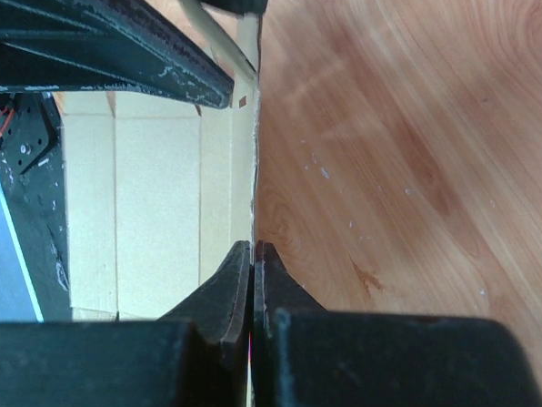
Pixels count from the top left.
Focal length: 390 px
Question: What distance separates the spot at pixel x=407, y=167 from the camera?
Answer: 240mm

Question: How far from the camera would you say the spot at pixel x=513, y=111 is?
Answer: 216mm

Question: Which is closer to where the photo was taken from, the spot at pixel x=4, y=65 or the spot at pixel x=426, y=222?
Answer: the spot at pixel x=4, y=65

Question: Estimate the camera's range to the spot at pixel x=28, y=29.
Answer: 88mm

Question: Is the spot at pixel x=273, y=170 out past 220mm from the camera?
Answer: yes

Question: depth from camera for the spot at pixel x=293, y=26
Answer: 274mm

